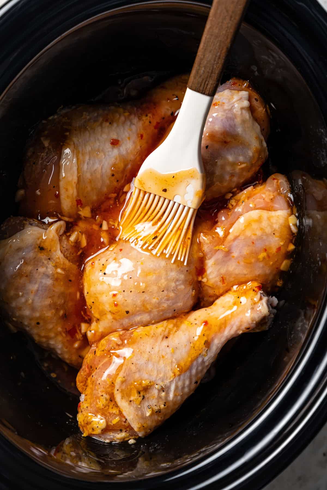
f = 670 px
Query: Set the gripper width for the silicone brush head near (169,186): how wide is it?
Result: ~4.1 centimetres
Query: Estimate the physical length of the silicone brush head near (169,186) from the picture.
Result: ~9.5 centimetres
